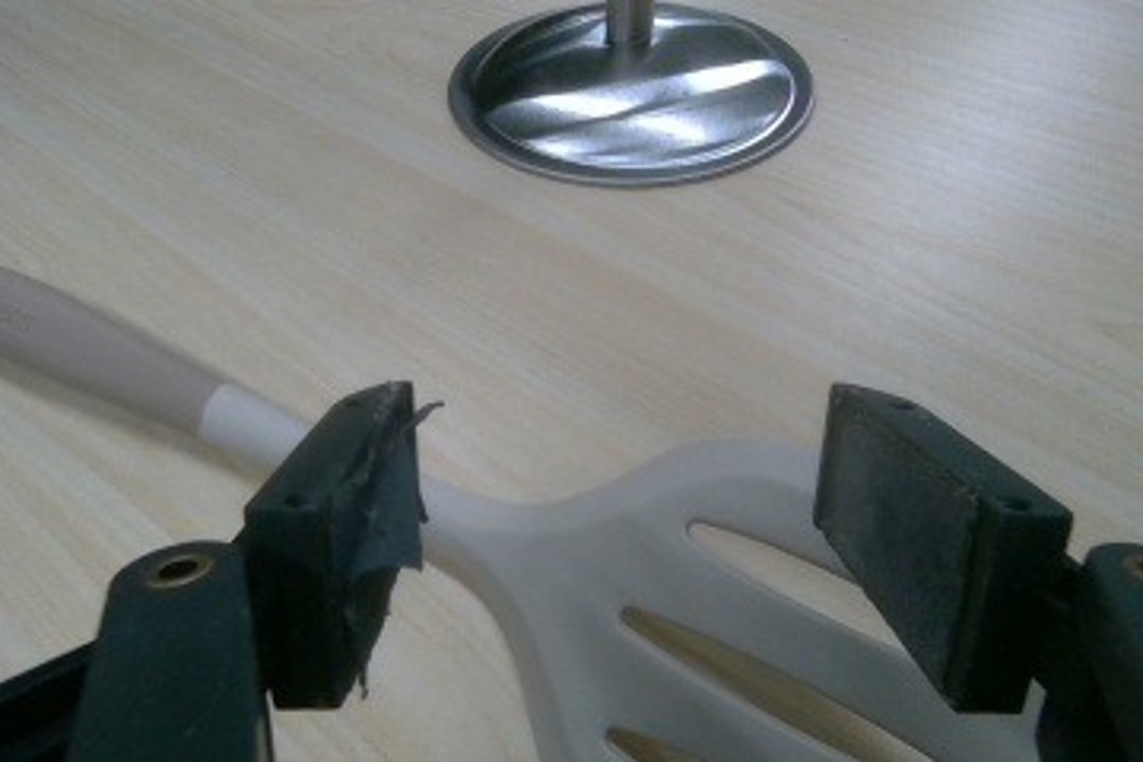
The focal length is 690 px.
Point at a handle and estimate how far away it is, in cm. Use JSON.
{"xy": [23, 319], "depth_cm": 20.2}
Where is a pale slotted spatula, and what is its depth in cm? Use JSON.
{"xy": [576, 563], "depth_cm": 15.8}
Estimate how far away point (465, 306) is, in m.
0.209
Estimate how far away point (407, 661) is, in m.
0.146
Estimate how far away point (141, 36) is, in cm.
33.7
